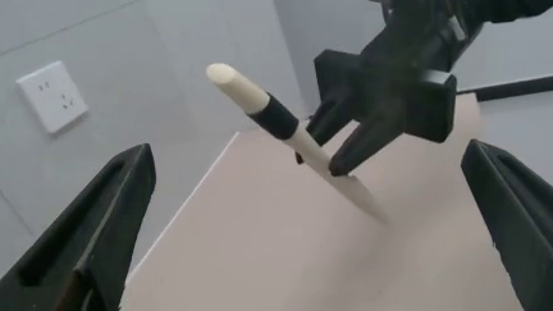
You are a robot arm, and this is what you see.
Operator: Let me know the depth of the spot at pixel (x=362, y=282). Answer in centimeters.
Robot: Close to 55.5 cm.
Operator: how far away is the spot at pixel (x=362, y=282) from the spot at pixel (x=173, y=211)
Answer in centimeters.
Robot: It comes to 46.0 cm.
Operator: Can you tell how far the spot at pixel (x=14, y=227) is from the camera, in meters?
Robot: The spot at pixel (x=14, y=227) sits about 0.547 m away.
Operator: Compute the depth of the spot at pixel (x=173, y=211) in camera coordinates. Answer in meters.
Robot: Depth: 0.869 m.
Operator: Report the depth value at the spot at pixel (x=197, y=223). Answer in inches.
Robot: Estimated at 32.2 in.
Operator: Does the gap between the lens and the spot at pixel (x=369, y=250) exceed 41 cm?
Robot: yep
